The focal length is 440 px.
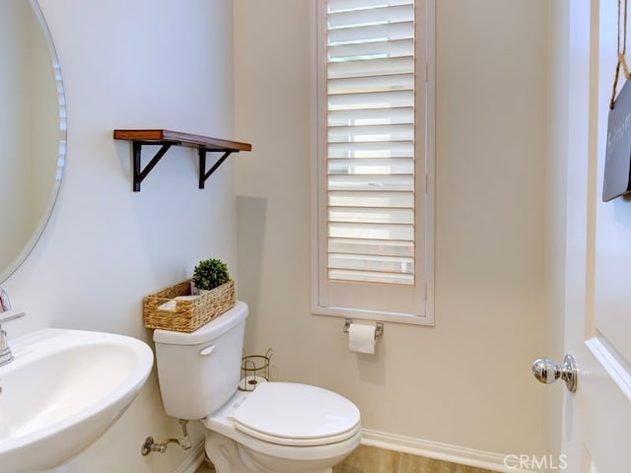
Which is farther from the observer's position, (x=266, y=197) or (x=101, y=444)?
(x=266, y=197)

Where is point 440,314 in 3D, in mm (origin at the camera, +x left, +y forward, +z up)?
(-572, 2025, -360)

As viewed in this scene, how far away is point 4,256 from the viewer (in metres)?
1.11

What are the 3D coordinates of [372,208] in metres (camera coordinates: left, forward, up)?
(-0.27, 2.06, 0.13)

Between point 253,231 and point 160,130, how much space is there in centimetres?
95

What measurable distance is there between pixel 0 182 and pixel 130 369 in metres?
0.57

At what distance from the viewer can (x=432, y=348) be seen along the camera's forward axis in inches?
80.7

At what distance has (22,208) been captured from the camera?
3.81ft

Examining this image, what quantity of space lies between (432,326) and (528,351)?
1.36ft

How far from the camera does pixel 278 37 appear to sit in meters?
2.19

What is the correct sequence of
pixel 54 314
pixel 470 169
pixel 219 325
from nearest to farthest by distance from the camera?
1. pixel 54 314
2. pixel 219 325
3. pixel 470 169

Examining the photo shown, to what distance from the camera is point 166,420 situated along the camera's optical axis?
176 cm

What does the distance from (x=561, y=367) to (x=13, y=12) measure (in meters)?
1.52

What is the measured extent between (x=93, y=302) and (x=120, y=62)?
2.63ft

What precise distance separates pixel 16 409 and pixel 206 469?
121 centimetres

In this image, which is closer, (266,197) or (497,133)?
(497,133)

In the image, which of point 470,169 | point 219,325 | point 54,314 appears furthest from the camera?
point 470,169

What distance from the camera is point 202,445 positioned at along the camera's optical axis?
2072 millimetres

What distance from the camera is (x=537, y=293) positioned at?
1.88 m

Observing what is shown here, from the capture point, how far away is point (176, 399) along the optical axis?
1.63 m

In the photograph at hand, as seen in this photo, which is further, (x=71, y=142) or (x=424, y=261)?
(x=424, y=261)

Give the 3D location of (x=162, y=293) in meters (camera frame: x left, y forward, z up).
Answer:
(0.59, 1.69, -0.22)

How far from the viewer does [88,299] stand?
4.52ft
